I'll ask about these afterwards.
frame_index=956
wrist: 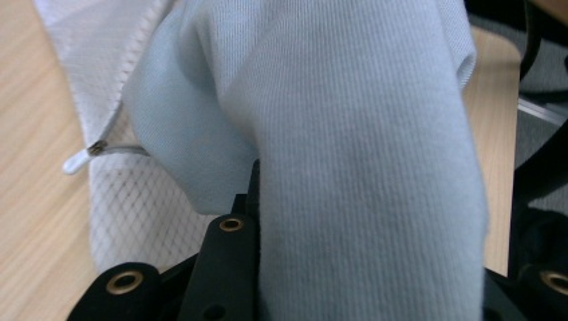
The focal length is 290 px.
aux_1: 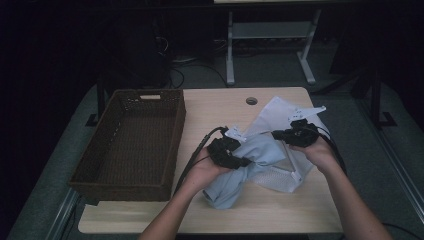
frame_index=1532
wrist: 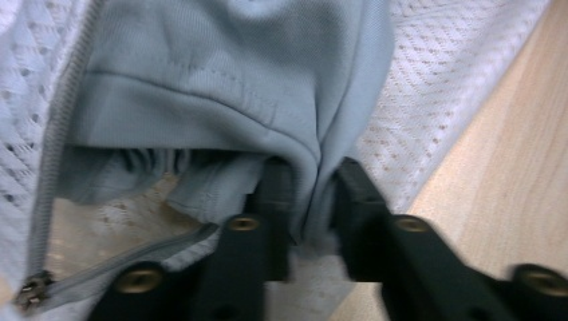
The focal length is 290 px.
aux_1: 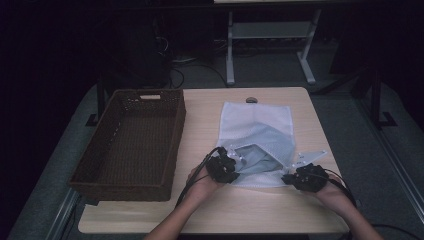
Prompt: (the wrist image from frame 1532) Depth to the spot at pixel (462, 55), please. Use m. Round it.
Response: 0.14 meters from the camera.

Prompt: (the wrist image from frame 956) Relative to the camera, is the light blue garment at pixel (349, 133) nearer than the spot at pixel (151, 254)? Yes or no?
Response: yes

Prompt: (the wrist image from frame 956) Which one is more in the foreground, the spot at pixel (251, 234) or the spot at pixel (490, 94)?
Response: That would be the spot at pixel (251, 234).

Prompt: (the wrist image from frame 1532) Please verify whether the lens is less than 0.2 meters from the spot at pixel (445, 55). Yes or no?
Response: yes

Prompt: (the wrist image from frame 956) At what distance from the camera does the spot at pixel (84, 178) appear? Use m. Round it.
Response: Approximately 0.21 meters.

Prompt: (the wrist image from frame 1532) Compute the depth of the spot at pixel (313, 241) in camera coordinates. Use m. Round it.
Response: That's 0.10 meters.

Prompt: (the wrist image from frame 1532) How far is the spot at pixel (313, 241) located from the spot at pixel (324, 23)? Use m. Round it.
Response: Around 0.07 meters, point to point.

